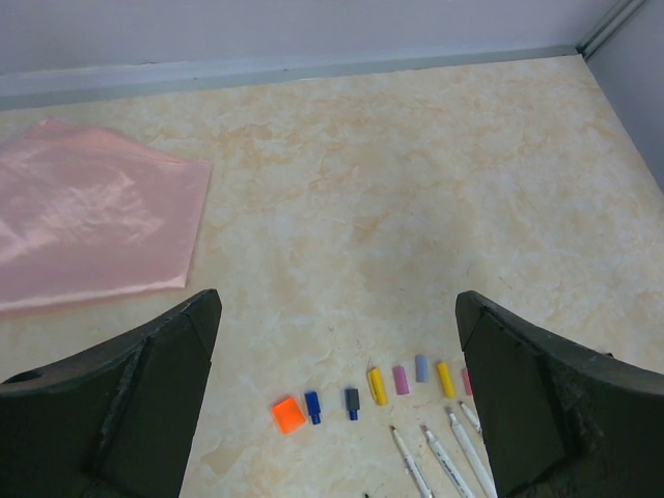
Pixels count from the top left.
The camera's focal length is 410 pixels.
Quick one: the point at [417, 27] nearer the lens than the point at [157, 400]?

No.

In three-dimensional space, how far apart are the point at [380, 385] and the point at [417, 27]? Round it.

21 in.

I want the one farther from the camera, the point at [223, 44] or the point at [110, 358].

The point at [223, 44].

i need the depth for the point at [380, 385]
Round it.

18 in.

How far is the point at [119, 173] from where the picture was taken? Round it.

19 in.

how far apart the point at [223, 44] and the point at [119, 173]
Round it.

9 in.

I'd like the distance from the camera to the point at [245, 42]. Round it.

22 in.

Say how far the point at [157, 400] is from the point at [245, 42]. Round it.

23 in.

